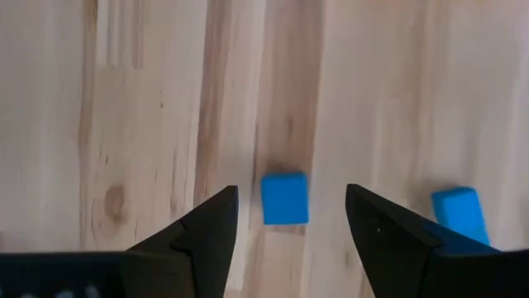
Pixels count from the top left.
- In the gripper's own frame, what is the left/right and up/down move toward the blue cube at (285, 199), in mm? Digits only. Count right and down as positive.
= (-1, 35)
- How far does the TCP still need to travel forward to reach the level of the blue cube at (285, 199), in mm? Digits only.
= 56
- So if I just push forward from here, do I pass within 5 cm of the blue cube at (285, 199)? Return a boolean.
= True
